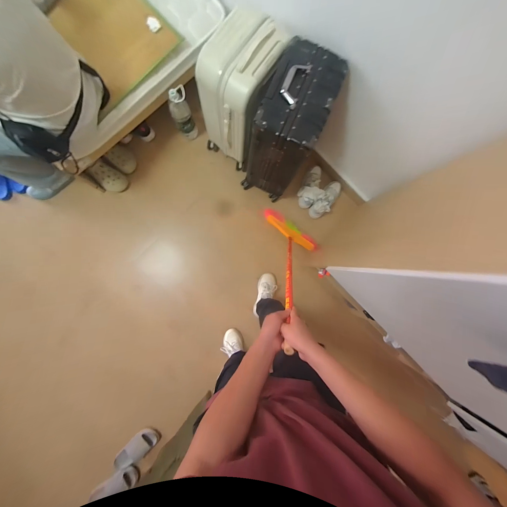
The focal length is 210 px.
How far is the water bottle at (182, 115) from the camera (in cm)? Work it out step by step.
Edges: (173, 88), (189, 139)
Actual size across the view: about 30.7 cm
Size in pixels = sqrt((189 - 173)^2 + (139 - 88)^2) = 53 px
Distance = focal length * actual size / size in pixels = 210 * 30.7 / 53 = 121.6 cm
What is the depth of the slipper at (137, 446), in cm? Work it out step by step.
Edges: (116, 469), (156, 429)
Actual size across the view: about 33.8 cm
Size in pixels = sqrt((156 - 116)^2 + (469 - 429)^2) = 57 px
Distance = focal length * actual size / size in pixels = 210 * 33.8 / 57 = 124.5 cm
